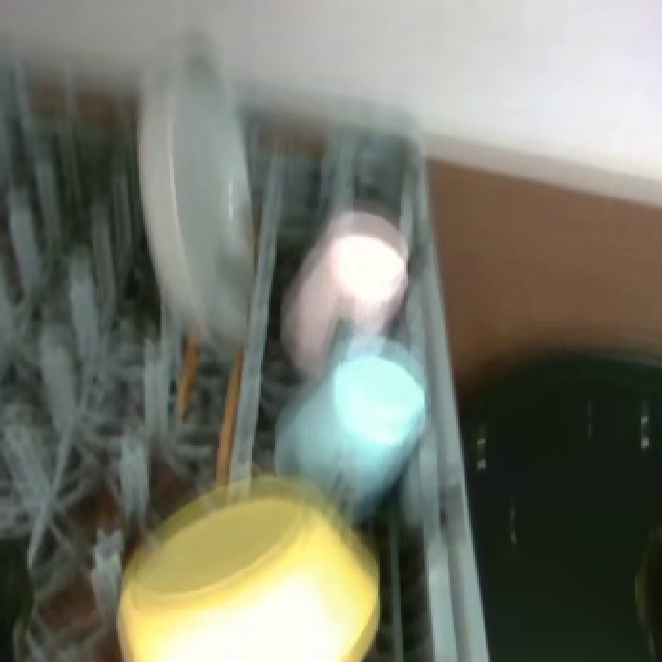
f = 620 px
What left/right and up/down correction puts the yellow bowl at column 250, row 594 dead ahead of the jaws, in inches?
Left: 1.3 inches, then down: 4.8 inches.

Lateral offset, tool tip to the pink cup at column 351, row 279, in inches?
Right: 0.3 inches.

What is the depth gap between the gripper fingertips and the pink cup at column 351, row 279, along the approach direction only, in inches?
11.4 inches.

Would a 3 inches advance of the TCP along its approach vector fall short of the yellow bowl at column 250, row 594?
Yes.

